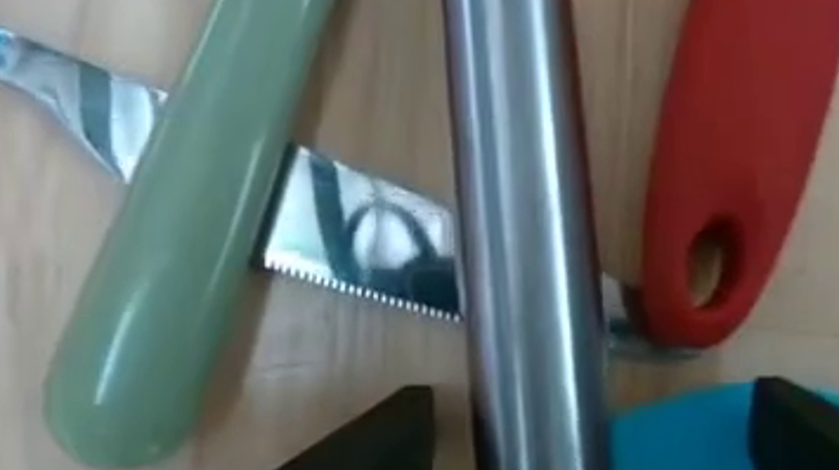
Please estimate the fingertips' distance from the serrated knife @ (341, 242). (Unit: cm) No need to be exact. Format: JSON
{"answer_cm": 4}
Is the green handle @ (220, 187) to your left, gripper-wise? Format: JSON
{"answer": true}
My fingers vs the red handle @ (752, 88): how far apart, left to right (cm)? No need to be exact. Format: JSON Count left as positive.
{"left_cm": -2}
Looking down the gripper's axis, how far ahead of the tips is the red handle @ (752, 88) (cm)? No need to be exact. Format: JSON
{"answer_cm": 1}
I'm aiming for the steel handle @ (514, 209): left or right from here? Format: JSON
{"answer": "left"}
